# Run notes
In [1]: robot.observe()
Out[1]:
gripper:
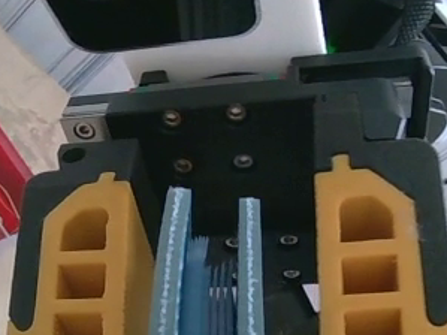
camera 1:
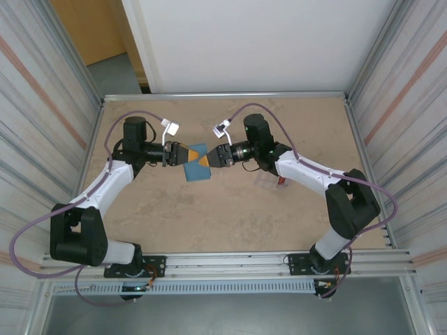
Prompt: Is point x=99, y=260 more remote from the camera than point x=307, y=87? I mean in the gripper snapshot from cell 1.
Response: No

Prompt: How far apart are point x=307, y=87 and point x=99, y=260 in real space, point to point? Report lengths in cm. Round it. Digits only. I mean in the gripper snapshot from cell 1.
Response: 6

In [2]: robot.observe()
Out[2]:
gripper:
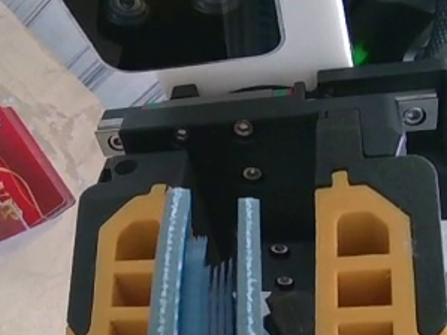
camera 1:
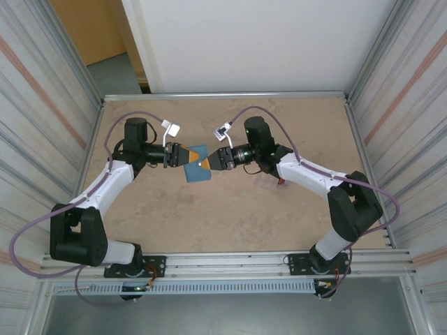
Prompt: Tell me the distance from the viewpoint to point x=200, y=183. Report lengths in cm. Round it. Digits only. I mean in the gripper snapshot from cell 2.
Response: 16

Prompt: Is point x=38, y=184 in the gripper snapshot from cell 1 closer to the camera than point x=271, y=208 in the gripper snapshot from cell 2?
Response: Yes

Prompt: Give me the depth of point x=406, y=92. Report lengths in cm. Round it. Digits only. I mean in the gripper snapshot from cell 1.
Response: 15

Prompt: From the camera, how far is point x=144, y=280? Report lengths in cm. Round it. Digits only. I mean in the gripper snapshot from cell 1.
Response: 13

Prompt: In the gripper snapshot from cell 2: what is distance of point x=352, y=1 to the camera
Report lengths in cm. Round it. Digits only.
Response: 20

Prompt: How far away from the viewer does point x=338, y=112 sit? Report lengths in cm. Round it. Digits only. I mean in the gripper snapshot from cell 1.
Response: 14

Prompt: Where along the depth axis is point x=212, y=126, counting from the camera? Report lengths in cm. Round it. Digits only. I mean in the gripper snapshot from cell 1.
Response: 15

